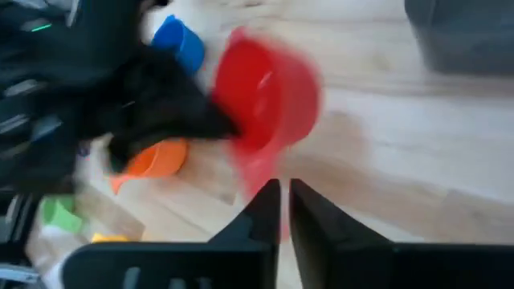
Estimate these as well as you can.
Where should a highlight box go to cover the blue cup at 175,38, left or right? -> left
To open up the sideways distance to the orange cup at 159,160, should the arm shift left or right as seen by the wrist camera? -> right
